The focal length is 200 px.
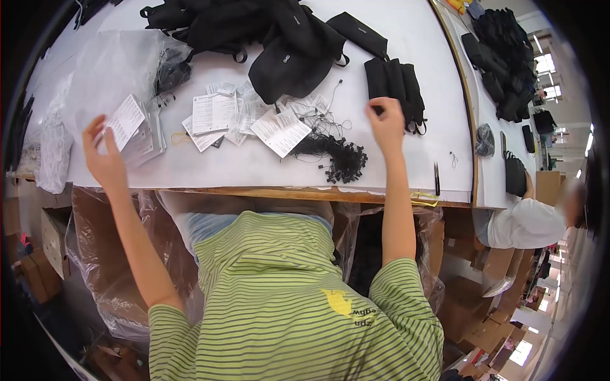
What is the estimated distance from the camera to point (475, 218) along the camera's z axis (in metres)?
0.78

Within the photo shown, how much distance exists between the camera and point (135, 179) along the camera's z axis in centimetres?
33.2

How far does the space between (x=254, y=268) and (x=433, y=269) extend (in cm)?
94.1

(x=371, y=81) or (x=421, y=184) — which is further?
(x=421, y=184)

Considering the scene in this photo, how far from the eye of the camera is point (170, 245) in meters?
0.60

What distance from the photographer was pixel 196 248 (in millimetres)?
392

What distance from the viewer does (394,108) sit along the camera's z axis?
0.34m

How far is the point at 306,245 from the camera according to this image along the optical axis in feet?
1.27

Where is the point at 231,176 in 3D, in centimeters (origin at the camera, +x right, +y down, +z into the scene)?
(-14.9, -3.4, 38.8)

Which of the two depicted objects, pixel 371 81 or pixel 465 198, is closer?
pixel 371 81

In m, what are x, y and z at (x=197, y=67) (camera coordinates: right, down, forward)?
(-0.257, -0.307, 0.350)

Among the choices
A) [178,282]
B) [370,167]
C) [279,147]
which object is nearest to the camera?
[279,147]

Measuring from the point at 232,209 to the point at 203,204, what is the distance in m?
0.08

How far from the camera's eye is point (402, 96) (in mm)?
401

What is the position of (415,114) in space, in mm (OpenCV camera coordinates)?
(328, -228, 468)

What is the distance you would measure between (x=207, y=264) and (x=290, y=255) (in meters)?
0.18

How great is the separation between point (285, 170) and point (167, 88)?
0.34m

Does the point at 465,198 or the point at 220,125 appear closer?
the point at 220,125

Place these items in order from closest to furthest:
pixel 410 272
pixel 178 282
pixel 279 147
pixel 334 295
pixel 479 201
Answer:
pixel 334 295
pixel 410 272
pixel 279 147
pixel 479 201
pixel 178 282

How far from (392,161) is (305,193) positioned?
0.20 m

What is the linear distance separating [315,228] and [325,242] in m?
0.04

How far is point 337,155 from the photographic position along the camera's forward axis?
42.1 centimetres

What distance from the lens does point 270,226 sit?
0.40 m
